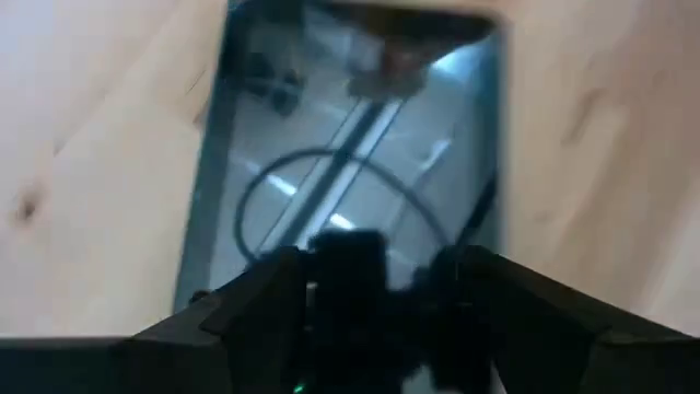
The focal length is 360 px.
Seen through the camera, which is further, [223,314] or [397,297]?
[397,297]

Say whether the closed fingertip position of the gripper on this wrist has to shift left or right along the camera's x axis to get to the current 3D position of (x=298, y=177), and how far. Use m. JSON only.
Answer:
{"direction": "left", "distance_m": 0.030}

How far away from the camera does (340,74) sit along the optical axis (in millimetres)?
140

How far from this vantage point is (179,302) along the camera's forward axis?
124 millimetres

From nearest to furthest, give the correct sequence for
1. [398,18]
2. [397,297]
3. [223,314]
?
[223,314], [397,297], [398,18]

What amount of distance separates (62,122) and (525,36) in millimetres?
189

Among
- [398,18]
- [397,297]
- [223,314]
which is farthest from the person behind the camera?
[398,18]

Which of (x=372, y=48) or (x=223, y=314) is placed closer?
(x=223, y=314)

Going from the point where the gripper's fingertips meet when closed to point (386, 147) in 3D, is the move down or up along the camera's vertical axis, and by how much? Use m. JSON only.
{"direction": "up", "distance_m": 0.040}

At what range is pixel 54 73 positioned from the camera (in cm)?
13.7

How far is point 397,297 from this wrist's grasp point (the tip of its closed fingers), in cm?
2.3

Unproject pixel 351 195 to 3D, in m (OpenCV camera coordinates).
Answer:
(0.000, -0.002, 0.132)

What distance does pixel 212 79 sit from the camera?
0.458 feet

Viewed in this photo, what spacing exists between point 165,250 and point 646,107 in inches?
7.89

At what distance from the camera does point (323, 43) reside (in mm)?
142

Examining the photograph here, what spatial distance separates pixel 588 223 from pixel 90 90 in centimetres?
20.2

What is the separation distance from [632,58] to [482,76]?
6.8 centimetres

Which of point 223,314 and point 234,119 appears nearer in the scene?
point 223,314

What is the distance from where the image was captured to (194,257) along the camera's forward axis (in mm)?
127

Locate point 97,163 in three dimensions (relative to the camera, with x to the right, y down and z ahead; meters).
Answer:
(-0.096, -0.014, 0.132)

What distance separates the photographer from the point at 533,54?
0.486 feet

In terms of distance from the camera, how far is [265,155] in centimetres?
13.3

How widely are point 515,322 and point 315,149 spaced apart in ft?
0.290

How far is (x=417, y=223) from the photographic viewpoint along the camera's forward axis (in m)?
0.131

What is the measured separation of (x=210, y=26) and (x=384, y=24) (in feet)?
0.232

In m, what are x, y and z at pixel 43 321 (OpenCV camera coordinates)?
(-0.108, 0.042, 0.122)

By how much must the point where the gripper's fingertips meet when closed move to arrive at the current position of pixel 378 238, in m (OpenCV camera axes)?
(-0.001, -0.006, 0.020)
